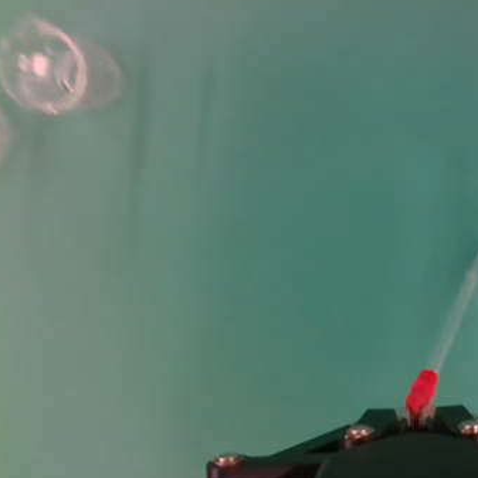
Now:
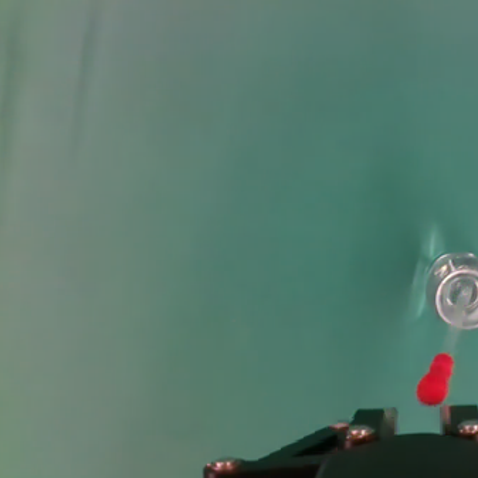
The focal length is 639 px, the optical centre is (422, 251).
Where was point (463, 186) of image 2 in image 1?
out of view
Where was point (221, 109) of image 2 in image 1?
[321, 137]
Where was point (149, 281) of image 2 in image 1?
[263, 278]
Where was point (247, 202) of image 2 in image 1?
[343, 213]
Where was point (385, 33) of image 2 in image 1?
[458, 71]
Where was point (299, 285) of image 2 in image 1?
[386, 280]
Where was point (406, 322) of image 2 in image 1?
[472, 308]
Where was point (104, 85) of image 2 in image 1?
[221, 117]
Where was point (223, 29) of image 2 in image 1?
[321, 68]
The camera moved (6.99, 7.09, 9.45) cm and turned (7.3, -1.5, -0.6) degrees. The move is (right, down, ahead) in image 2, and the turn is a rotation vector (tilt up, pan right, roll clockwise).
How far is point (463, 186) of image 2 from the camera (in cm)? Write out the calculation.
In image 1: out of view, so can't triangulate
Estimated depth ≈ 45.1 cm
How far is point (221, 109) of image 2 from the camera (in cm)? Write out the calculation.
In image 1: (321, 137)
Lens distortion: small
Corrected for the turn = (321, 137) rotated by (-7.3, 1.5, 0.6) degrees = (340, 219)
Parallax in x = 340 − 221 = 119 px
Pixels from centre = 340 − 422 = -82 px
Depth = (focal length × move right − pixels from centre × move ahead) / parallax = (639 × 6.99 − (-82) × 9.45) / 119 = (4466.61 − (-774.9)) / 119 = 5241.51 / 119 = 44.0 cm
